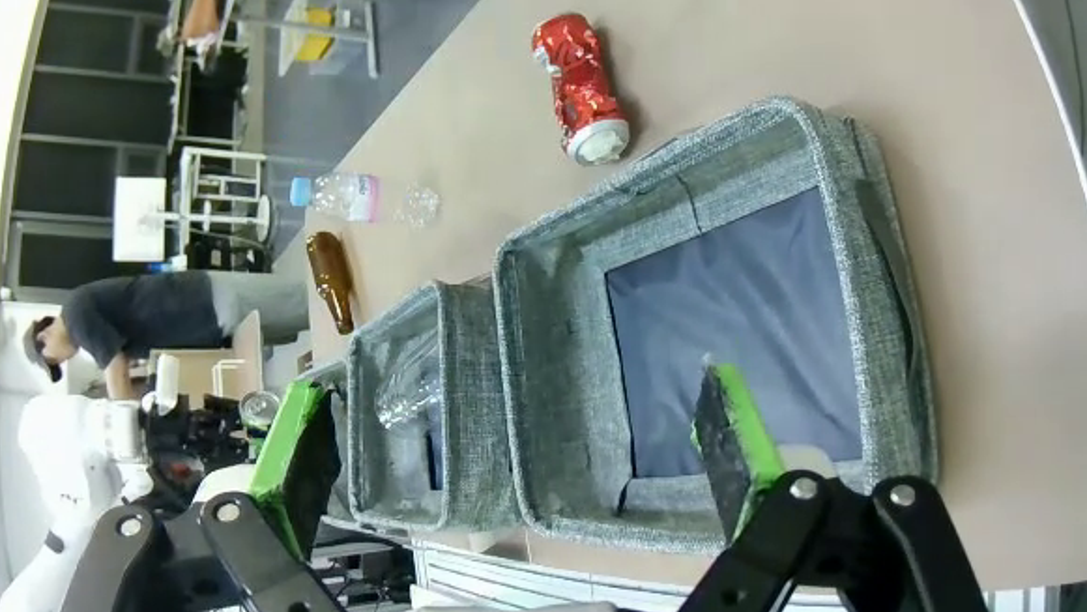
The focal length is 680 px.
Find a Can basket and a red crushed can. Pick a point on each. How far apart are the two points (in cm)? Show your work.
Can basket: pixel (861, 270), depth ≈ 28.4 cm
Red crushed can: pixel (577, 87), depth ≈ 52.2 cm
Offset across the image ≈ 16.4 cm
Depth offset = 52.2 − 28.4 = 23.8 cm
Total distance = √(offset across the image² + depth offset²) = √(16.4² + 23.8²) = 28.9 cm
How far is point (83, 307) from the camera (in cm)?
214.2
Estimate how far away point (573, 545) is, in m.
0.543
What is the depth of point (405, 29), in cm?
288.3
